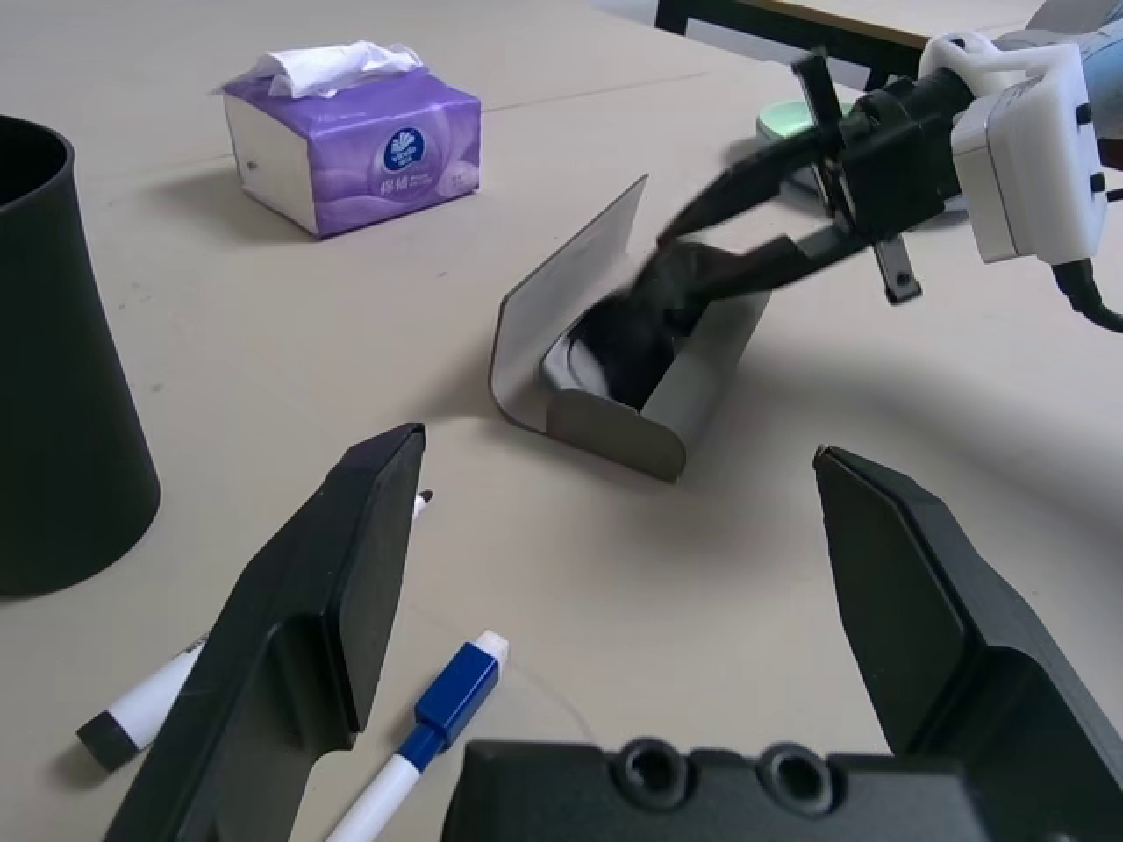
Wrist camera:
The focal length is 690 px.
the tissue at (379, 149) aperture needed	99 mm
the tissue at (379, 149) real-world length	143 mm
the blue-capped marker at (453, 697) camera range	186 mm
